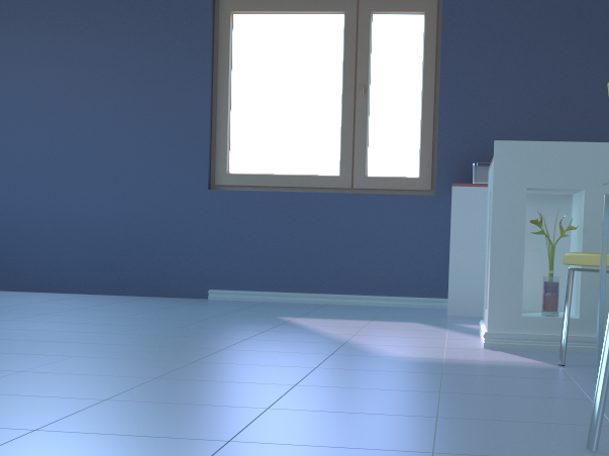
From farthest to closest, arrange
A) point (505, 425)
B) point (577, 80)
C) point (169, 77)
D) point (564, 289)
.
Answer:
point (169, 77) > point (577, 80) > point (564, 289) > point (505, 425)

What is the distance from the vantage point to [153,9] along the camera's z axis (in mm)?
5974

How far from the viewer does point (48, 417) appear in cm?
189

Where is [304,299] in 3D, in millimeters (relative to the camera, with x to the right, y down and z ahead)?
(1, 459, 5755)

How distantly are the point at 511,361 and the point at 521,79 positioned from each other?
9.76 ft

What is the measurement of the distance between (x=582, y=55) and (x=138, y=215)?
9.82 feet

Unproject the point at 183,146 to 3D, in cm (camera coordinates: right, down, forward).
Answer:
(-78, -52, 592)

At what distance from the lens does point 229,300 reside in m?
5.84

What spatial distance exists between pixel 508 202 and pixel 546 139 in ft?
7.50

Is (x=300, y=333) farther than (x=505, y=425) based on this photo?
Yes

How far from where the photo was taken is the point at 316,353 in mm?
3102

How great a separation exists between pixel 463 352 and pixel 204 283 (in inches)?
115

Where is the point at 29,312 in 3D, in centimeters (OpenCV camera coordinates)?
(-136, 42, 450)

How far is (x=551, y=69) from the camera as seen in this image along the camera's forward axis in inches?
218

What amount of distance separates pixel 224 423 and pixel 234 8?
4.46 meters

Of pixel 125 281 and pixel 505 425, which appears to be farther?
pixel 125 281

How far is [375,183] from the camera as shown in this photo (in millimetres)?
5745

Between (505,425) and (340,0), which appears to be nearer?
(505,425)

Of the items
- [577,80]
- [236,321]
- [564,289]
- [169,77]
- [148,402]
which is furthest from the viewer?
[169,77]

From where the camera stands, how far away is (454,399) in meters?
2.23

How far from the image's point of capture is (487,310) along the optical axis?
11.5 ft

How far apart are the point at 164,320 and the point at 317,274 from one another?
1.69 meters

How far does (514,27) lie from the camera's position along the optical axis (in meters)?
5.58
